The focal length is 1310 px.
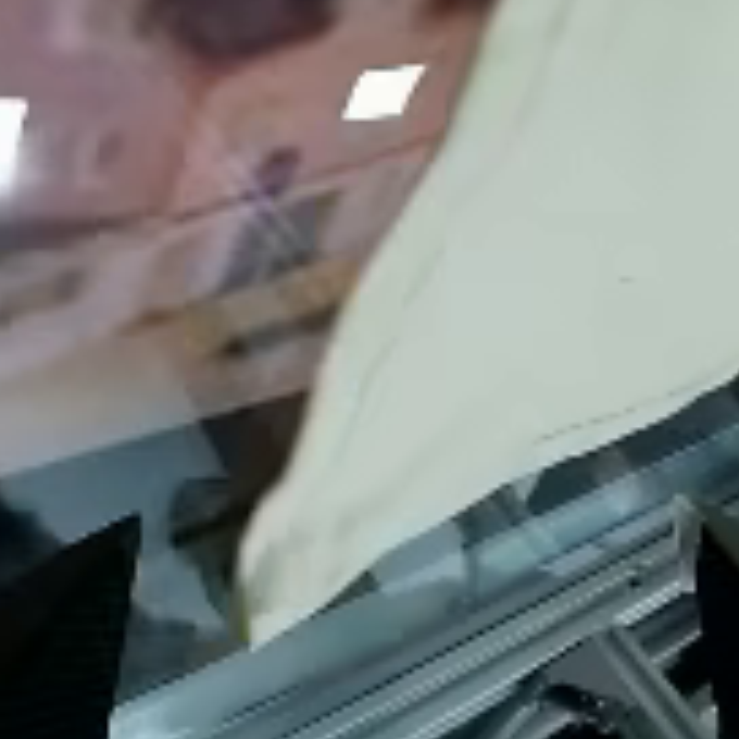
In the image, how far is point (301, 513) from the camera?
12.51 inches

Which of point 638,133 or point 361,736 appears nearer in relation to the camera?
point 638,133

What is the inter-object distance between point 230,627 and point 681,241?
5.98 inches

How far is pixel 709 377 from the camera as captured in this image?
397 millimetres

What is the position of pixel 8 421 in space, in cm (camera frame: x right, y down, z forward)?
(-6.4, 0.9, 23.2)

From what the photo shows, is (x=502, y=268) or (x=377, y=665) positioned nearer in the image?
(x=502, y=268)

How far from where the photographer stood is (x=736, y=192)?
30.4cm

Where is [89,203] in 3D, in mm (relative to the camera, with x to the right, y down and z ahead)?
(-43, -25, 200)

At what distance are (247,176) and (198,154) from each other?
12 millimetres

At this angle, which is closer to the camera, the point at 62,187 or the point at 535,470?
the point at 62,187

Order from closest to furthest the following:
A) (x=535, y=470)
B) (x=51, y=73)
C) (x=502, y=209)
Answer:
(x=51, y=73), (x=502, y=209), (x=535, y=470)

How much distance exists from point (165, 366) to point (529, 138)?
3.15 inches

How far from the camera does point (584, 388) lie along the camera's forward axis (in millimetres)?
348

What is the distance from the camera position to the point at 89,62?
17.8 cm

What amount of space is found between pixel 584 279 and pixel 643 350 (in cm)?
5.9

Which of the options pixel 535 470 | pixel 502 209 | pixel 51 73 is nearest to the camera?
pixel 51 73

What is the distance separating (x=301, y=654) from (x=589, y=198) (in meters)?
0.177

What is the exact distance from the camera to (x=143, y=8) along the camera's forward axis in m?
0.176

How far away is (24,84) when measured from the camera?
6.92 inches

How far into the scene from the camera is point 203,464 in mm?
277

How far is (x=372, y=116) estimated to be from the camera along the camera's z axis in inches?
8.53

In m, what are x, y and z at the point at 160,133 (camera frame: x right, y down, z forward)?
(-0.031, -0.035, 0.196)

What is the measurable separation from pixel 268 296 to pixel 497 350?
79 mm
